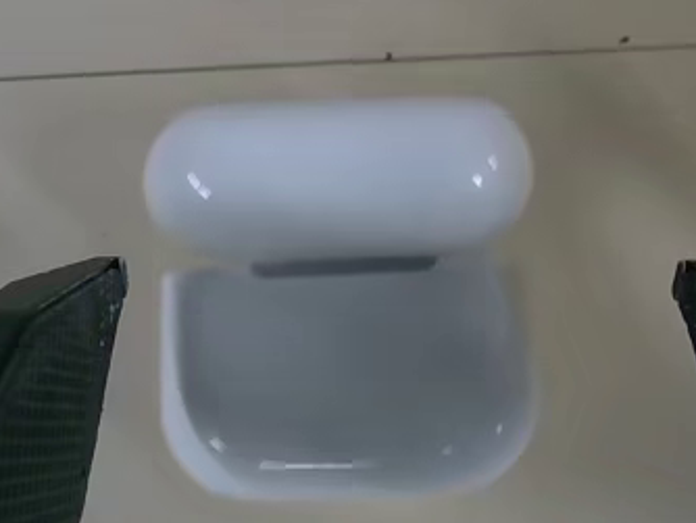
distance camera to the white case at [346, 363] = 121 mm
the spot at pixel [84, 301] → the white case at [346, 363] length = 44 mm
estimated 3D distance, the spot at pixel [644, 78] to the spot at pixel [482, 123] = 67 mm
